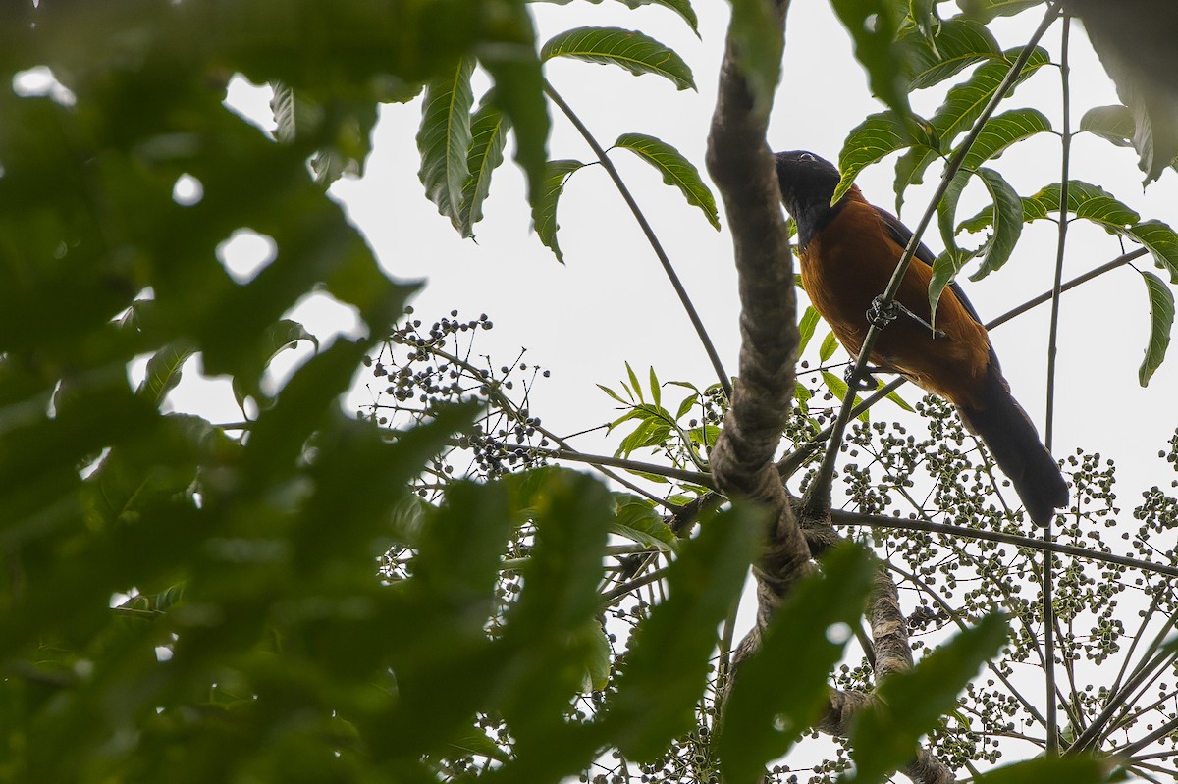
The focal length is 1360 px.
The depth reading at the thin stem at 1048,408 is 0.71 meters.
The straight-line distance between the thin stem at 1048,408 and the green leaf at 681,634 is 0.41 meters.
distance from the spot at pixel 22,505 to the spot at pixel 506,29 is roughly 0.18 meters
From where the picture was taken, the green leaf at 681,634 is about 0.37 meters away.
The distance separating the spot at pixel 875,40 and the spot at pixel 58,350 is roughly 0.23 meters.
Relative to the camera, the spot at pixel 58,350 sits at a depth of 0.36 meters.
